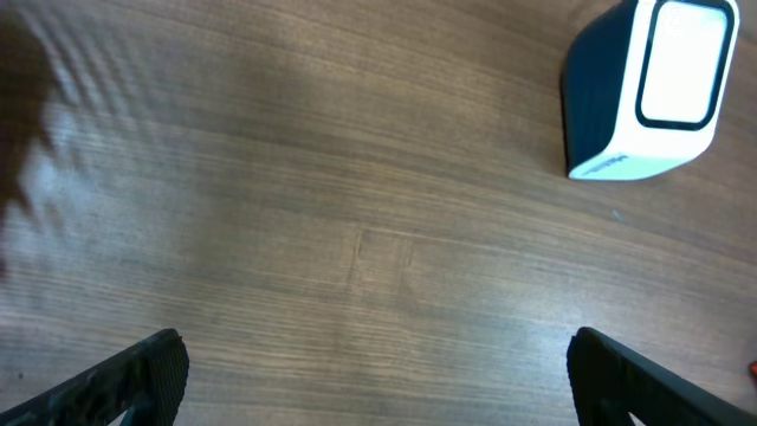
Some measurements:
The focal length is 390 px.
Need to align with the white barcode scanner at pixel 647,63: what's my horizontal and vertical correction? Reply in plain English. 174 millimetres to the right and 52 millimetres up should do it.
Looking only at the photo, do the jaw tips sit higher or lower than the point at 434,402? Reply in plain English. In the photo, the jaw tips appear higher than the point at 434,402.
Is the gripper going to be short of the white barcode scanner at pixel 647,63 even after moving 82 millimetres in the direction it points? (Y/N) Y
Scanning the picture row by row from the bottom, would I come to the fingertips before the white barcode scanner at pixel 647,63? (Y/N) Y.
